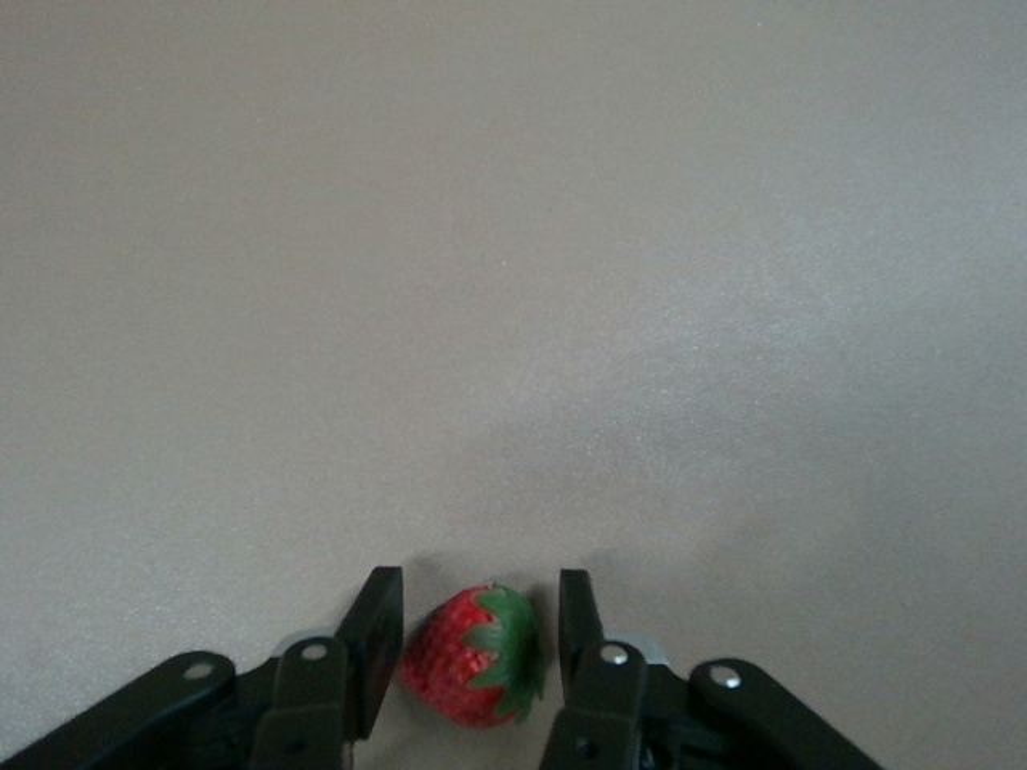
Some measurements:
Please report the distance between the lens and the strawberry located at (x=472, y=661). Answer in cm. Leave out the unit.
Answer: 14.0
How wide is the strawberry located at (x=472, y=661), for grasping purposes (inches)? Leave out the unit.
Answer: 1.3
